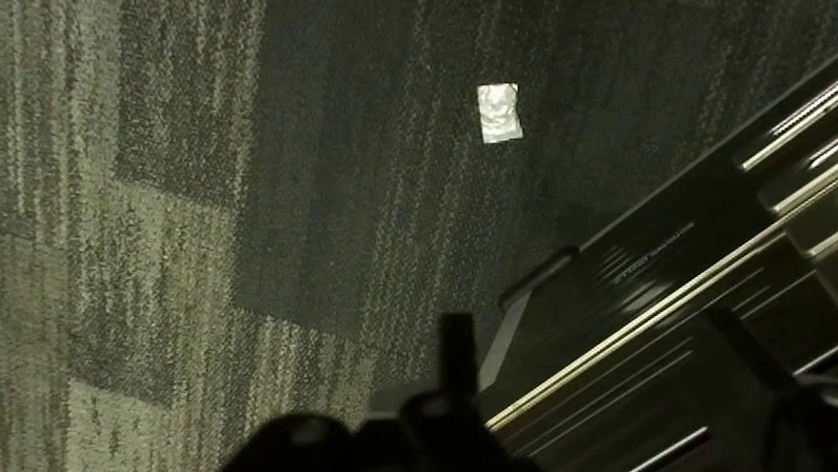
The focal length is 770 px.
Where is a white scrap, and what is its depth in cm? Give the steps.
Location: (499, 113)
Opposite edges: (496, 84), (503, 141)
Size in the image = √((503 - 496)² + (141 - 84)²) = 57 px
True size ≈ 6.5 cm
Distance = focal length × true size / size in the image = 770 × 6.5 / 57 = 87.8 cm
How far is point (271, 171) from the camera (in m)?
0.983
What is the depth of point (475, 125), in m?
0.908
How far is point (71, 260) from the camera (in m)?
1.096
